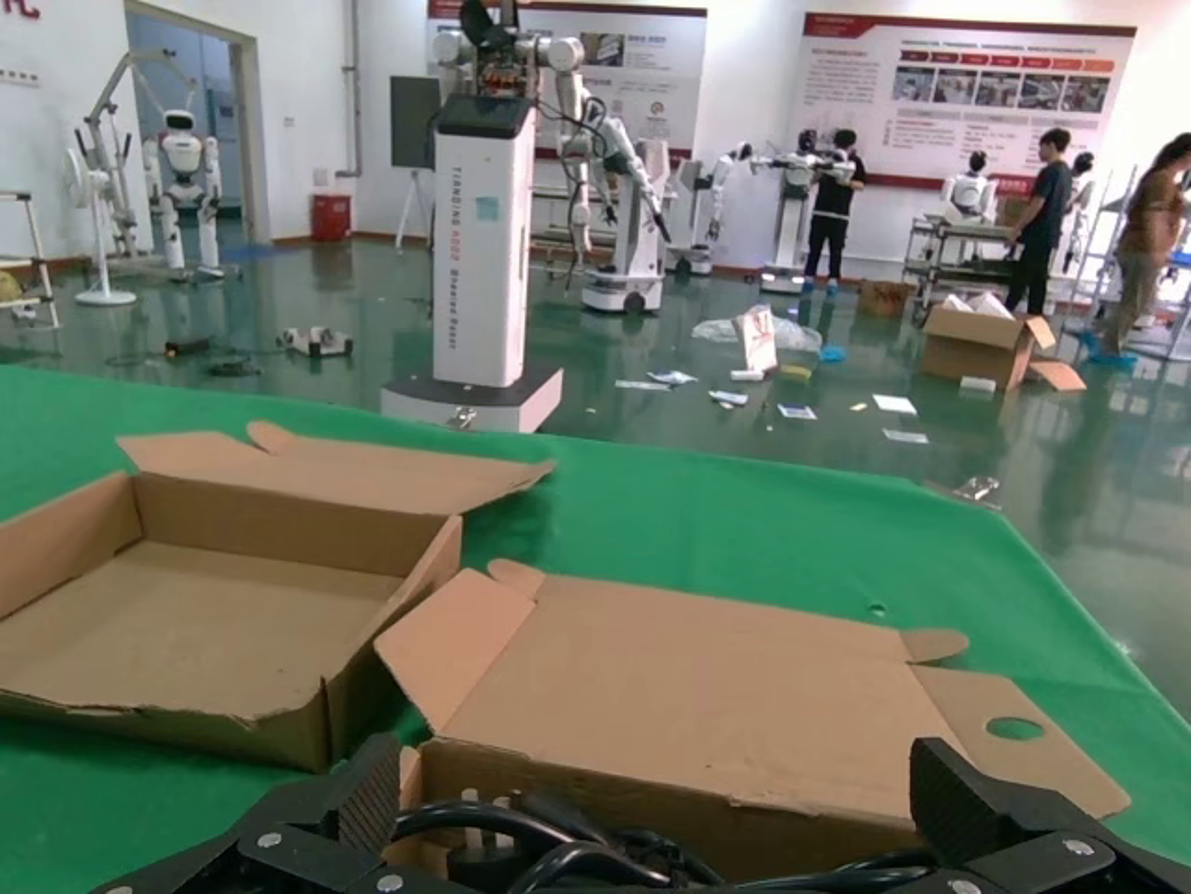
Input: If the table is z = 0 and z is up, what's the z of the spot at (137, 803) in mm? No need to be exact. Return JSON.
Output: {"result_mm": 0}
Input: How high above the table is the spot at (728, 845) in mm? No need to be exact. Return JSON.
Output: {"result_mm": 31}
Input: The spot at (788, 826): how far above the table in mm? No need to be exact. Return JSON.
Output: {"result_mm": 43}
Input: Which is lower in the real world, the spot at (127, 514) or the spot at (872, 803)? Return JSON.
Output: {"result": "spot at (127, 514)"}
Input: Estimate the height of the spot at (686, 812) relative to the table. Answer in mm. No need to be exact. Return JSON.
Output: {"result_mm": 42}
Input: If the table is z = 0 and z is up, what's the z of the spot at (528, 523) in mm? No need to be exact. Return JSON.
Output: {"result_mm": 0}
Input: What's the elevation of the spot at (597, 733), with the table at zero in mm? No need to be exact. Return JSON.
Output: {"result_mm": 44}
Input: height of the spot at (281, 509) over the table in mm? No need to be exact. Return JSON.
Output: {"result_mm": 35}
